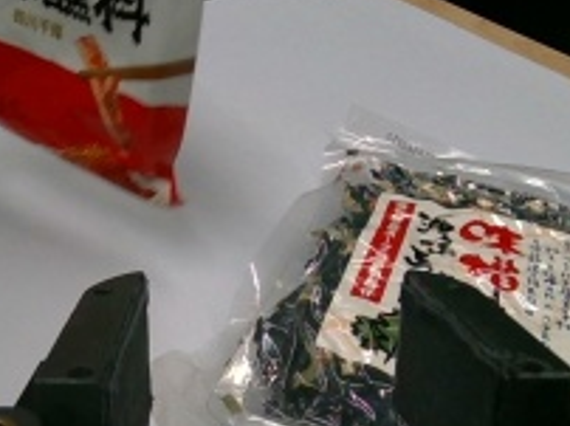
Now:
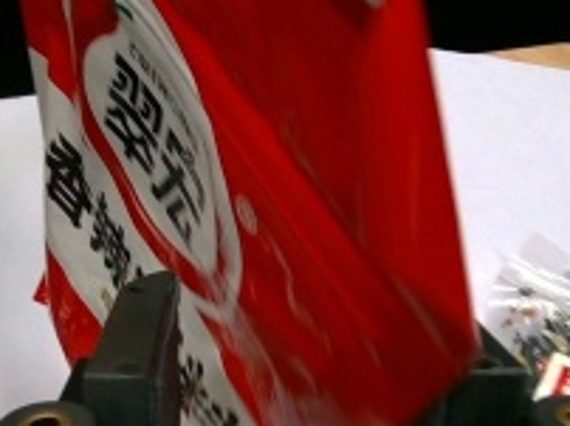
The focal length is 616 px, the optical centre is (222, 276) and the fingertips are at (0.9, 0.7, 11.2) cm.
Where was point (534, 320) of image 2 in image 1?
[362, 172]
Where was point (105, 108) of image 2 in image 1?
out of view
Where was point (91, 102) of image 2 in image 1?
out of view
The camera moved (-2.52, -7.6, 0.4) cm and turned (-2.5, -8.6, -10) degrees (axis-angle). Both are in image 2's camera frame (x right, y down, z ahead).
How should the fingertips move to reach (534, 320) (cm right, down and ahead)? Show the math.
Same point in image 1: (362, 172)
Lens distortion: small
With the camera's turn undone = (362, 172) rotated by (2.5, 8.6, 10) degrees = (484, 174)
Shift in y = 174 - 320 = -146 px
Pixels from centre = 174 - 276 = -102 px
Depth = (focal length * move down - pixels from centre * move ahead) / shift = (616 * (-7.6) - (-102) * 0.4) / (-146) = (-4681.6 - (-40.8)) / (-146) = -4640.8 / (-146) = 31.8 cm
Right of the camera = (x - centre x) * depth / focal length = (534 - 222) * 31.8 / 616 = 16.1 cm
Down from the camera = (y - centre y) * depth / focal length = (320 - 276) * 31.8 / 616 = 2.3 cm
From the fingertips = (right, down, depth) - fingertips = (16.1, 2.3, 31.8) - (0.9, 0.7, 11.2) = (15.2, 1.6, 20.6) cm
Would closing now pinch that exact spot? no
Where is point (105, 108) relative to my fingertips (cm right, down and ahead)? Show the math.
Same point in image 1: out of view, so can't triangulate
Estimated depth: about 12.5 cm
Right of the camera = (x - centre x) * depth / focal length = (105 - 222) * 12.5 / 616 = -2.4 cm
Down from the camera = (y - centre y) * depth / focal length = (108 - 276) * 12.5 / 616 = -3.4 cm
From the fingertips = (right, down, depth) - fingertips = (-2.4, -3.4, 12.5) - (0.9, 0.7, 11.2) = (-3.3, -4.1, 1.3) cm
Would closing now pinch that exact spot? no
